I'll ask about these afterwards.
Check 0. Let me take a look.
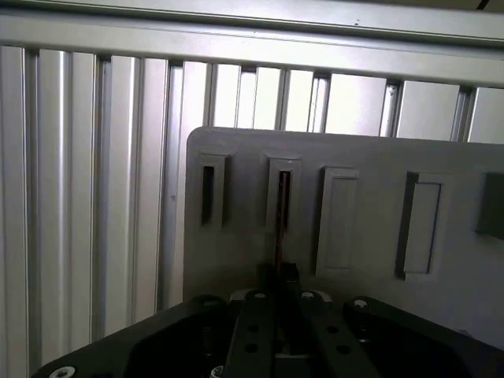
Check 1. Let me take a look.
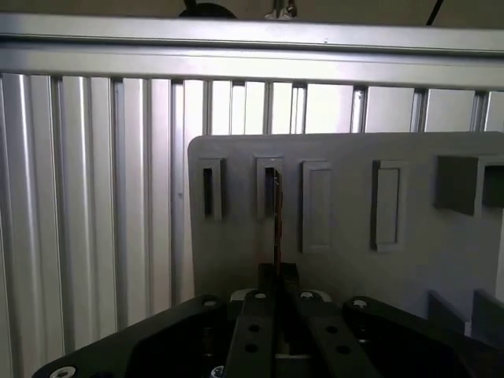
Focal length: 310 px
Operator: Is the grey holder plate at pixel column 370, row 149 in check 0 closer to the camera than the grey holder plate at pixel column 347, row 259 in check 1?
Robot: yep
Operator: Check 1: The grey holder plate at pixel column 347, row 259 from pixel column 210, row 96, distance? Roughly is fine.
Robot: roughly 140 millimetres
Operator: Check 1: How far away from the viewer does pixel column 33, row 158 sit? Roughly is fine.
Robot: roughly 210 millimetres
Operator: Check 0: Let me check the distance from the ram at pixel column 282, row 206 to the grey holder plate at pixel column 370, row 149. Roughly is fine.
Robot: roughly 55 millimetres
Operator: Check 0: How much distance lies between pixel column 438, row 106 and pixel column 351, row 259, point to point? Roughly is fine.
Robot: roughly 96 millimetres
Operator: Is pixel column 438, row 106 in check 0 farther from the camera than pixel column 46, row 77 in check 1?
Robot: nope
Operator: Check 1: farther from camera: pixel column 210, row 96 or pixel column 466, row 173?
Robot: pixel column 210, row 96
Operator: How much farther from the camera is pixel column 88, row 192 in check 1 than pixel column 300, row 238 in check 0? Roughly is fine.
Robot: 43 millimetres
